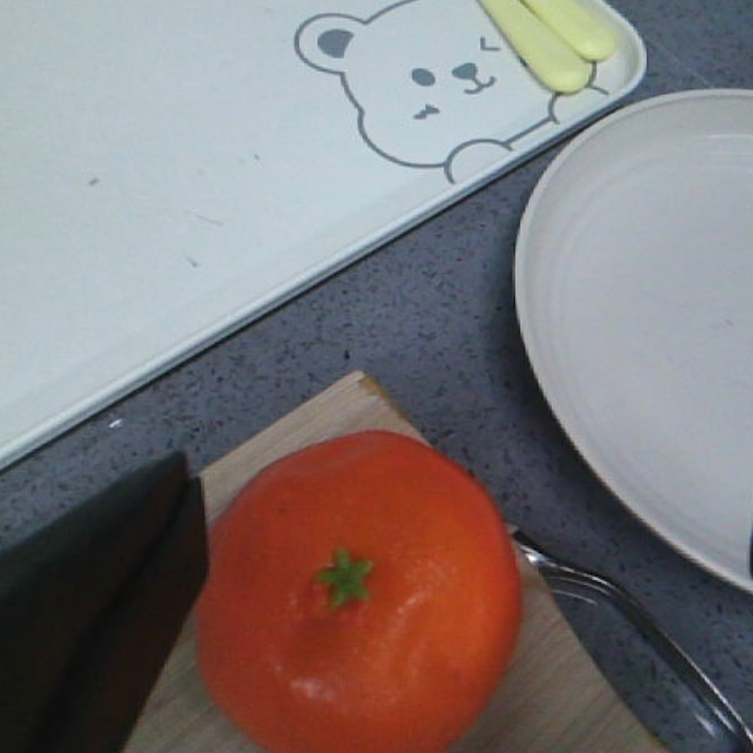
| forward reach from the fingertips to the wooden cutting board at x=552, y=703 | 61 mm |
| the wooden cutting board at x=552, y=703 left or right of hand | right |
